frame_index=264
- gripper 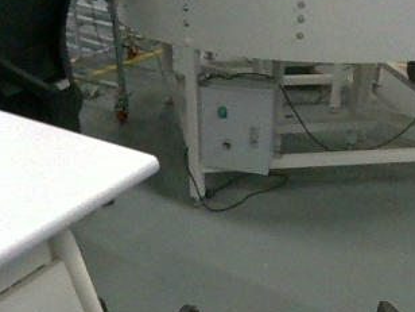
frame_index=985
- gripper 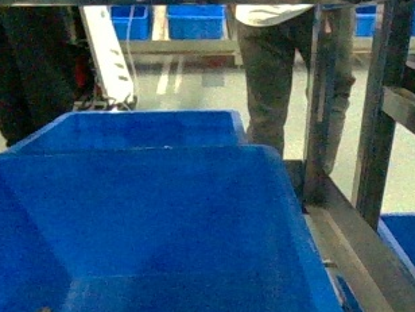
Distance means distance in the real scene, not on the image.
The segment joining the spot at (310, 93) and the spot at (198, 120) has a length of twenty-two centimetres.
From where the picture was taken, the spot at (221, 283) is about sixty-four centimetres away.
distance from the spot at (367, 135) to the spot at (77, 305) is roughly sixty-four centimetres
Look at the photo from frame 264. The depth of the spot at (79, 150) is seventy-eight centimetres.
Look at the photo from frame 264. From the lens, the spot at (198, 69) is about one hundred eighty-five centimetres away.
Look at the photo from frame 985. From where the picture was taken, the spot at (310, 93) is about one hundred one centimetres away.
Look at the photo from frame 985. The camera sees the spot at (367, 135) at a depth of one hundred one centimetres.
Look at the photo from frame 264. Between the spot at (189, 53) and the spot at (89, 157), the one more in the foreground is the spot at (89, 157).
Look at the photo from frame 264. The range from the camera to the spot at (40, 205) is sixty-five centimetres.
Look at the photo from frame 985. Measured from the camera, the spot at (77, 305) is sixty-two centimetres away.
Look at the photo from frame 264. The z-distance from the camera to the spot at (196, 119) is one hundred ninety-two centimetres.
